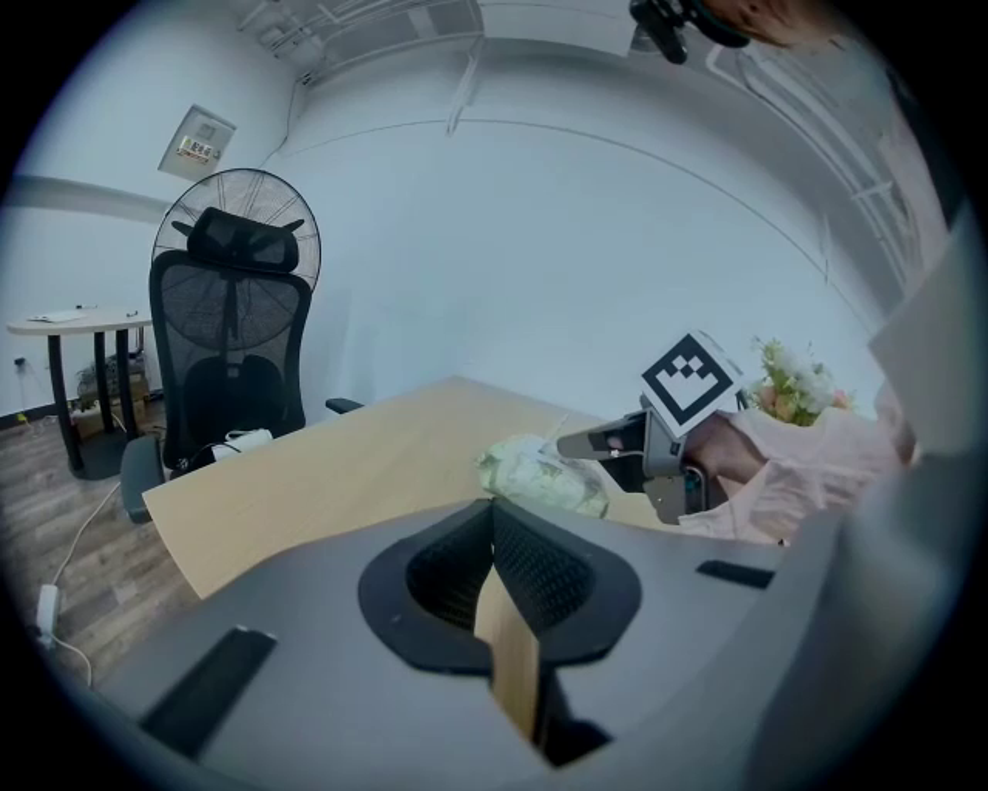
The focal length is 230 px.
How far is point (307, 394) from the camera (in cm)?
120.8
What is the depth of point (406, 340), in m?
1.067
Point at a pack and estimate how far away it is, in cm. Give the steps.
Position in the image: (541, 473)
Opposite edges: (479, 461), (604, 483)
Size in pixels = √((604 − 479)² + (483 − 461)²) = 127 px
Physical size ≈ 15.8 cm
Distance = focal length × physical size / size in pixels = 230 × 15.8 / 127 = 28.6 cm
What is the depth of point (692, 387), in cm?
13.9
